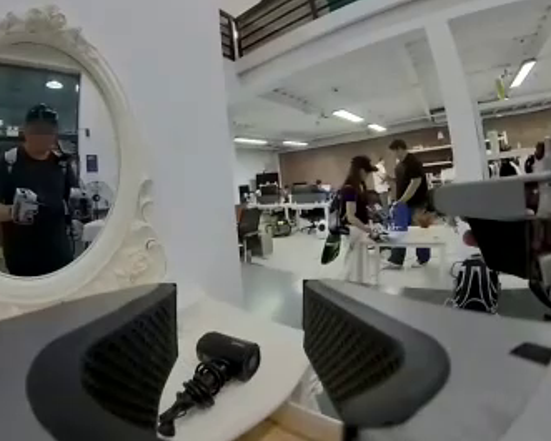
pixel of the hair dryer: (x=208, y=370)
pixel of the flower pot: flower pot not found
